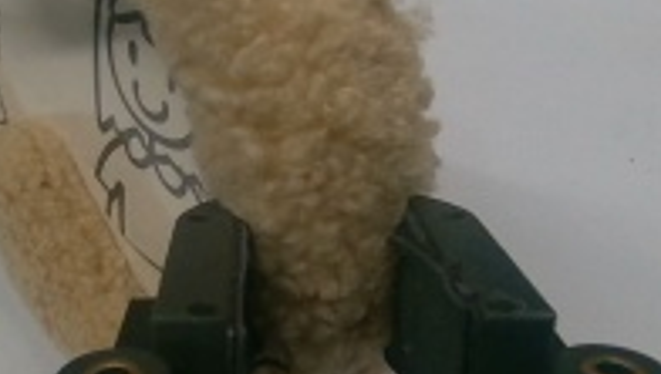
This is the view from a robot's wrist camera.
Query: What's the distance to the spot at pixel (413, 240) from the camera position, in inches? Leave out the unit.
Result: 3.7
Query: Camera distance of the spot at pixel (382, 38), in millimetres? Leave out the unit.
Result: 91
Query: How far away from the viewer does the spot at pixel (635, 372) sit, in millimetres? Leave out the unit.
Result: 73
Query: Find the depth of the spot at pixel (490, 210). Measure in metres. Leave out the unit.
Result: 0.210
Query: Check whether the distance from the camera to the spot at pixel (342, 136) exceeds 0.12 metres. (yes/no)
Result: no
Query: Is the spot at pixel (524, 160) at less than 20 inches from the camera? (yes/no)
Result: yes
